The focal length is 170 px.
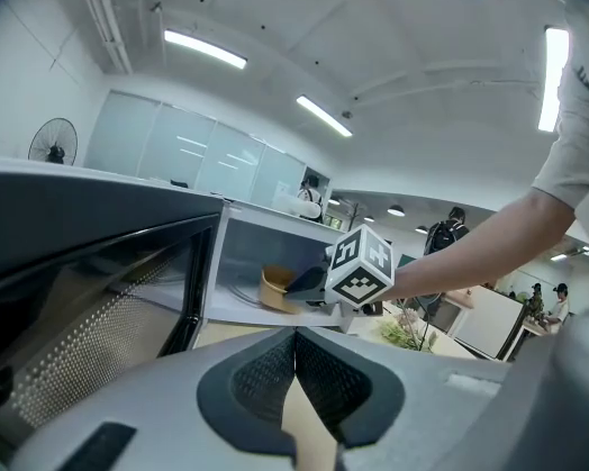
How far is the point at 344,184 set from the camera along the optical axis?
4.464m

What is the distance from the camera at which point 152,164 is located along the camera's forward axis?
2.485m

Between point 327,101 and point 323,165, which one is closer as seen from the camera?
point 327,101

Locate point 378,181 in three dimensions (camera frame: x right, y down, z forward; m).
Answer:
(1.945, -1.276, 3.644)

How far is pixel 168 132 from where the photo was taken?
8.142ft

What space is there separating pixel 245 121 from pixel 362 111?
255.1 cm

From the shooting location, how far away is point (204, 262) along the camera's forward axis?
23.7cm

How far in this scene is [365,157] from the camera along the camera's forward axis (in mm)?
3989

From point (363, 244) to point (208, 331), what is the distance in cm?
32.5

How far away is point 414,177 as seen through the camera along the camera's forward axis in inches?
116.54

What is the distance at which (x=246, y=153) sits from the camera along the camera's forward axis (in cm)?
339.3

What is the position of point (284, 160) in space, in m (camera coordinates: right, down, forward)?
(-0.231, -1.802, 3.881)

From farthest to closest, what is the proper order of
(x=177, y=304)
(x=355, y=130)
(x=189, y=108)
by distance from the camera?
(x=355, y=130) > (x=189, y=108) > (x=177, y=304)

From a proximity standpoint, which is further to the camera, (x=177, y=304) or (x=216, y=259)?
(x=216, y=259)

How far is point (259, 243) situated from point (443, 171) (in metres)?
3.699

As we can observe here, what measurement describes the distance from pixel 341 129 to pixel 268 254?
324.0 cm

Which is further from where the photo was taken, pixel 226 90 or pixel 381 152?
pixel 381 152

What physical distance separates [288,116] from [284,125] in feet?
0.817

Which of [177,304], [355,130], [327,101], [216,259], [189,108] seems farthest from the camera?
[355,130]

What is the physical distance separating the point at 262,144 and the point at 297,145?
903 millimetres

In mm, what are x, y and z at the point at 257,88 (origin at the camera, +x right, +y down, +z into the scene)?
(-805, -3229, 3040)

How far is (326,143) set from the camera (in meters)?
4.300

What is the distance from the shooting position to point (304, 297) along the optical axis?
28.1 centimetres
